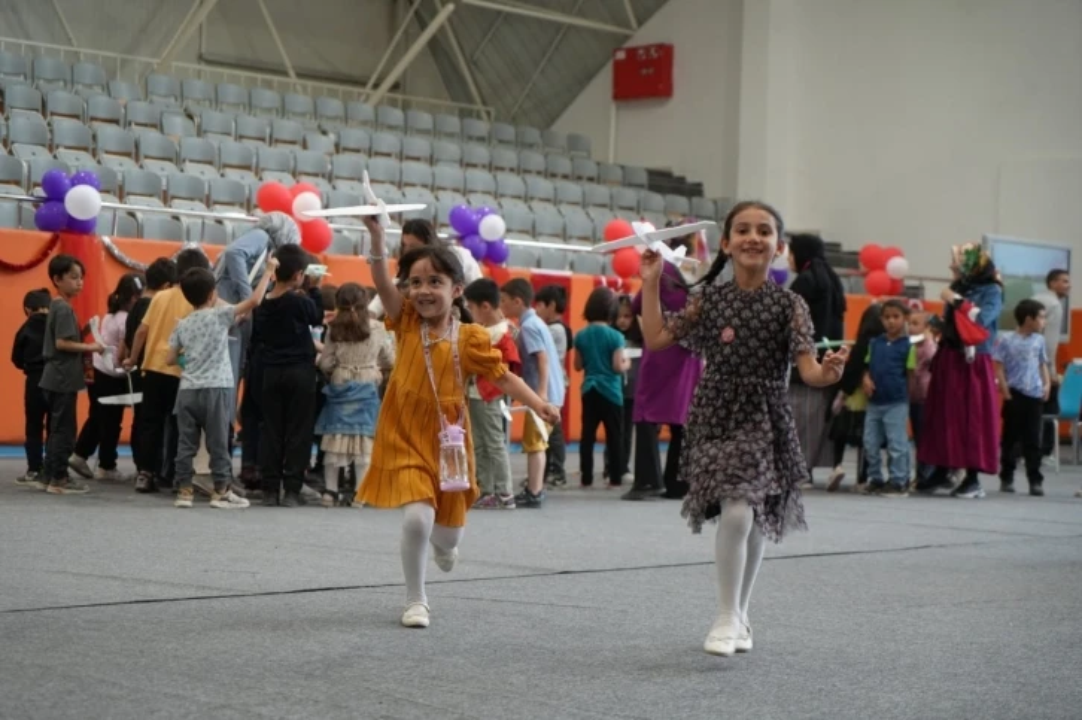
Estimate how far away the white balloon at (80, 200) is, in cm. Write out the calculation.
Opposite edges: (64, 202), (102, 202)
True size ≈ 25.7 cm
Size in the image = 102 − 64 = 38 px
Focal length ≈ 1500 px
Depth = focal length × true size ÷ size in the image = 1500 × 25.7 ÷ 38 = 1014.5 cm
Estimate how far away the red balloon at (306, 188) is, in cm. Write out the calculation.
Opposite edges: (290, 189), (319, 189)
True size ≈ 22.1 cm
Size in the image = 319 − 290 = 29 px
Depth = focal length × true size ÷ size in the image = 1500 × 22.1 ÷ 29 = 1143.1 cm
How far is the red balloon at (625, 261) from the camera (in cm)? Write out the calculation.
Opposite edges: (626, 247), (626, 279)
True size ≈ 28.8 cm
Size in the image = 279 − 247 = 32 px
Depth = focal length × true size ÷ size in the image = 1500 × 28.8 ÷ 32 = 1350.0 cm
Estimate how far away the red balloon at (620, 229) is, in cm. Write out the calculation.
Opposite edges: (602, 231), (633, 231)
True size ≈ 28.9 cm
Size in the image = 633 − 602 = 31 px
Depth = focal length × true size ÷ size in the image = 1500 × 28.9 ÷ 31 = 1398.4 cm
